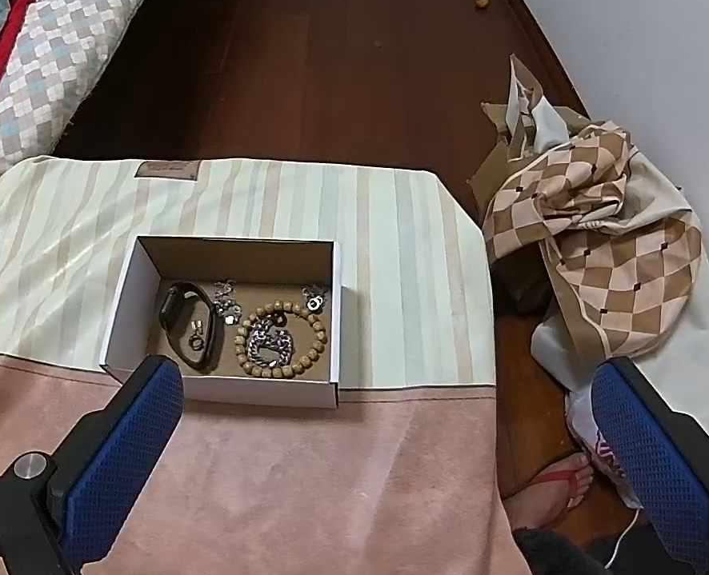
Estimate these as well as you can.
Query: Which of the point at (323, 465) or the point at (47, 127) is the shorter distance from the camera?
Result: the point at (323, 465)
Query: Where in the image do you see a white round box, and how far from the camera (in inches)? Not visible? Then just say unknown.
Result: unknown
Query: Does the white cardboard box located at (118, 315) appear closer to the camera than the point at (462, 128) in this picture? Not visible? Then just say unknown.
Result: yes
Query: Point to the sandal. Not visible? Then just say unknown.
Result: (561, 475)
